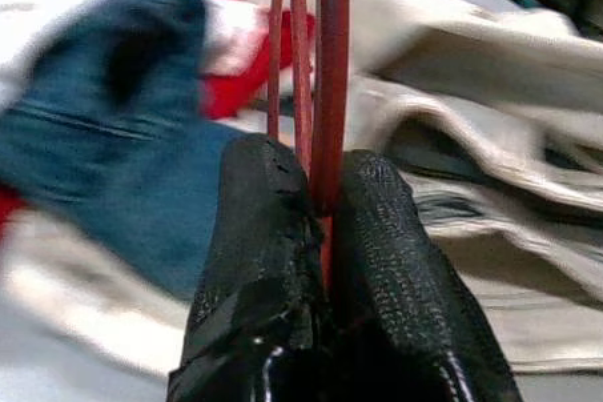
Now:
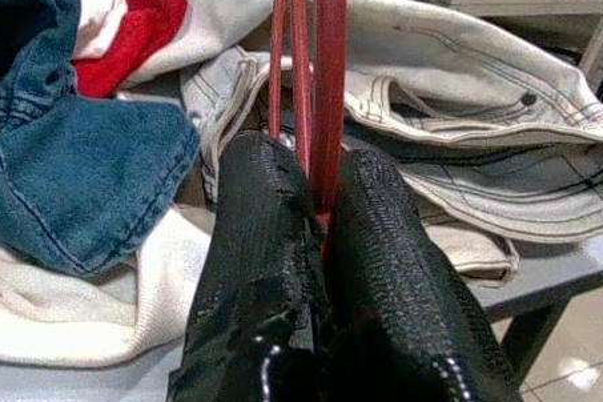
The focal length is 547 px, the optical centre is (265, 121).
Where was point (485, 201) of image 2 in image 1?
out of view
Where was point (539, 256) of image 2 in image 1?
out of view
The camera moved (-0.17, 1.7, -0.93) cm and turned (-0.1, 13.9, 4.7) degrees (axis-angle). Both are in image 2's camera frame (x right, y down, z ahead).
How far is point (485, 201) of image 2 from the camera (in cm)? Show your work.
Match in image 1: out of view, so can't triangulate
Depth ≈ 28.3 cm
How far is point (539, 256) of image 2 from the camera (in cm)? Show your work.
Match in image 1: out of view, so can't triangulate
Depth ≈ 29.1 cm
